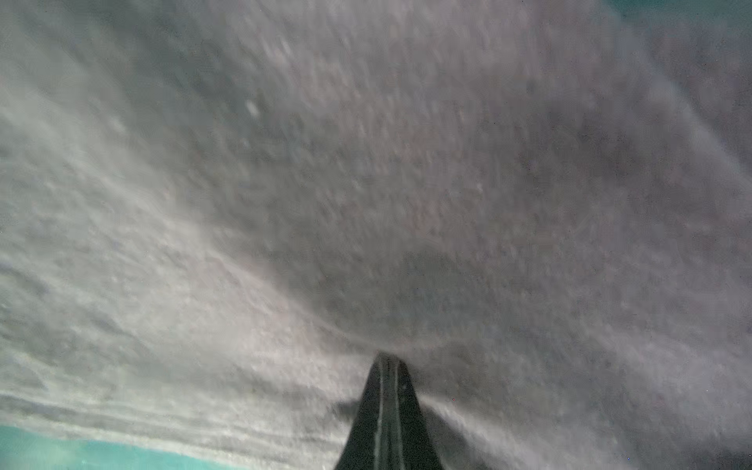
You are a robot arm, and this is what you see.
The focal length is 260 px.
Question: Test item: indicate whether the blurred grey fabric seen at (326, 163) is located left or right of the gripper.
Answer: left

